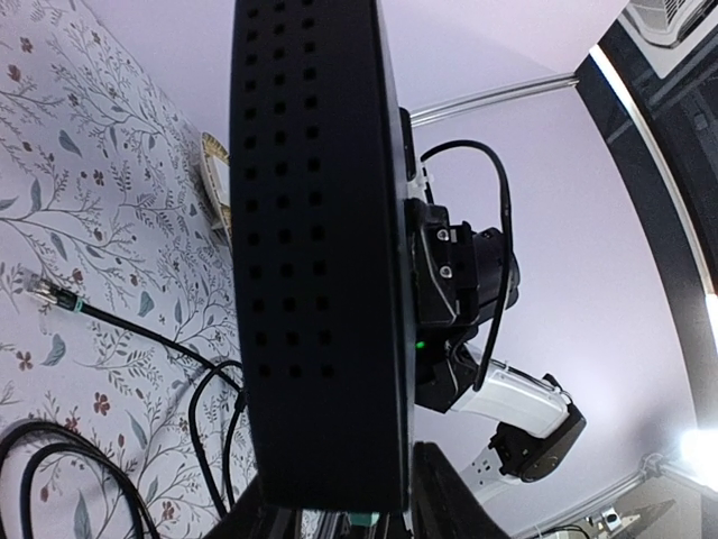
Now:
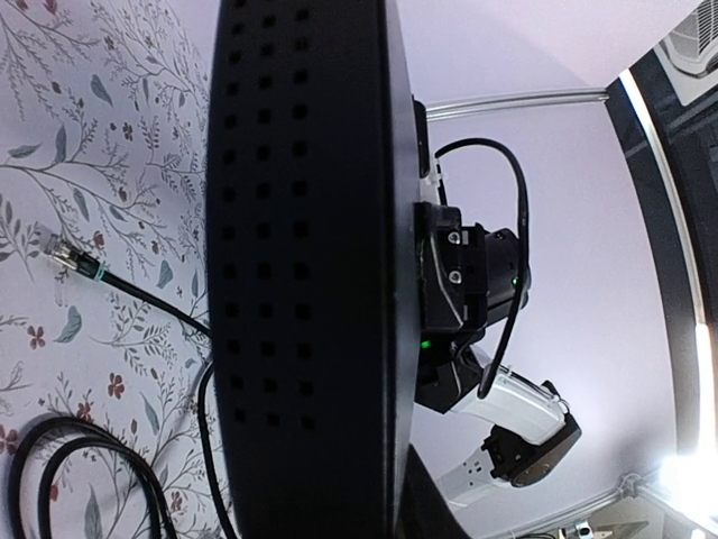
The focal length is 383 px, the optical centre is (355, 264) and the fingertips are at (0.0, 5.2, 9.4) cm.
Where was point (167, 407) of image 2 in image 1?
[155, 424]
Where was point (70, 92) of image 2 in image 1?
[40, 149]
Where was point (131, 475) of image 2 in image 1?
[120, 484]
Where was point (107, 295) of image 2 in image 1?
[88, 324]
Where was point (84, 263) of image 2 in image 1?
[63, 297]
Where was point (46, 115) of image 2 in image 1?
[20, 171]
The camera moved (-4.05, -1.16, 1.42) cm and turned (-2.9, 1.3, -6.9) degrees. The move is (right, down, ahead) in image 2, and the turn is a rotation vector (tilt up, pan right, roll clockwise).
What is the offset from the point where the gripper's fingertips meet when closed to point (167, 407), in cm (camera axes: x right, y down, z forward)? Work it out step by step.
Same point in image 1: (155, 424)
Lens distortion: too large to triangulate
Depth: about 24.7 cm
Right of the camera: about -13.9 cm
Down from the camera: about 10.6 cm
Offset = (right, down, depth) - fingertips = (-13.9, 10.6, 24.7) - (0.0, 5.2, 9.4) = (-13.9, 5.4, 15.3) cm
Is that point where the fingertips would close? no
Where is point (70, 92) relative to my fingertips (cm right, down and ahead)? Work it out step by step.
Same point in image 1: (40, 149)
Lens distortion: too large to triangulate
Depth: about 18.7 cm
Right of the camera: about -18.9 cm
Down from the camera: about -11.4 cm
Offset = (right, down, depth) - fingertips = (-18.9, -11.4, 18.7) - (0.0, 5.2, 9.4) = (-18.9, -16.6, 9.3) cm
Is that point where the fingertips would close? no
